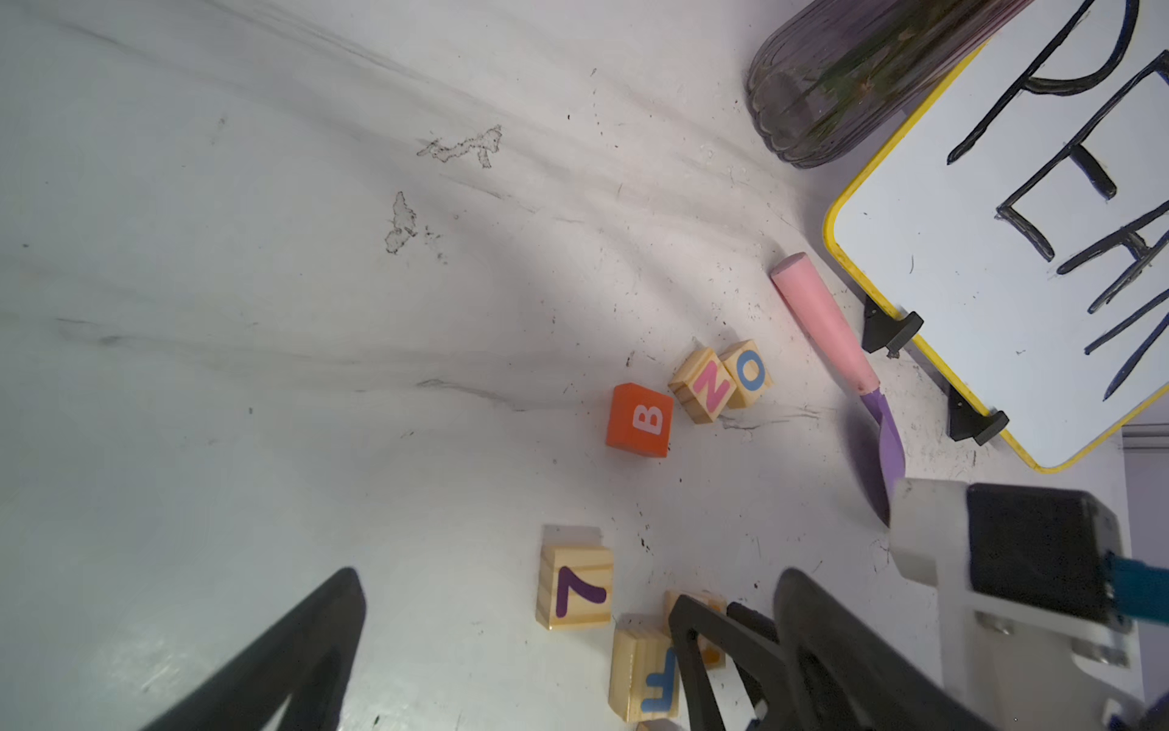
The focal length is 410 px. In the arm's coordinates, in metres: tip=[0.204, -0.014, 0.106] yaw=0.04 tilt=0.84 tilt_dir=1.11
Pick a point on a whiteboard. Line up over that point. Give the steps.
Whiteboard: at (1012, 239)
Where the gripper would land: (474, 538)
Error right in the image: about 0.374 m
Error up in the image: about 0.180 m
Image right, in the arm's axes = (cos(yaw), sin(yaw)) = (cos(0.04), sin(0.04)) = (0.999, 0.040)
Image up, in the arm's axes = (-sin(yaw), cos(yaw)) = (-0.040, 0.999)
Move = error right * image right + error up * image up = 0.374 * (0.999, 0.040) + 0.180 * (-0.040, 0.999) = (0.366, 0.195) m
Target = tip + move = (0.204, -0.014) + (0.366, 0.195) = (0.570, 0.181) m
Distance to move = sqrt(0.366^2 + 0.195^2) = 0.415 m
Lined up already (within 0.02 m)? 0.415 >= 0.02, so no
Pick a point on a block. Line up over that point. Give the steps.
Block: at (639, 412)
Where the gripper would land: (474, 538)
Error right in the image: about 0.076 m
Error up in the image: about 0.052 m
Image right, in the arm's axes = (cos(yaw), sin(yaw)) = (cos(0.04), sin(0.04)) = (0.999, 0.040)
Image up, in the arm's axes = (-sin(yaw), cos(yaw)) = (-0.040, 0.999)
Move = error right * image right + error up * image up = 0.076 * (0.999, 0.040) + 0.052 * (-0.040, 0.999) = (0.074, 0.055) m
Target = tip + move = (0.204, -0.014) + (0.074, 0.055) = (0.278, 0.041) m
Distance to move = sqrt(0.074^2 + 0.055^2) = 0.092 m
Lined up already (within 0.02 m)? 0.092 >= 0.02, so no
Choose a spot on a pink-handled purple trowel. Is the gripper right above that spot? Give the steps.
Pink-handled purple trowel: at (797, 280)
Where the gripper would land: (474, 538)
Error right in the image: about 0.208 m
Error up in the image: about 0.143 m
Image right, in the arm's axes = (cos(yaw), sin(yaw)) = (cos(0.04), sin(0.04)) = (0.999, 0.040)
Image up, in the arm's axes = (-sin(yaw), cos(yaw)) = (-0.040, 0.999)
Move = error right * image right + error up * image up = 0.208 * (0.999, 0.040) + 0.143 * (-0.040, 0.999) = (0.202, 0.151) m
Target = tip + move = (0.204, -0.014) + (0.202, 0.151) = (0.406, 0.137) m
Distance to move = sqrt(0.202^2 + 0.151^2) = 0.252 m
Lined up (within 0.02 m)? 0.252 >= 0.02, so no
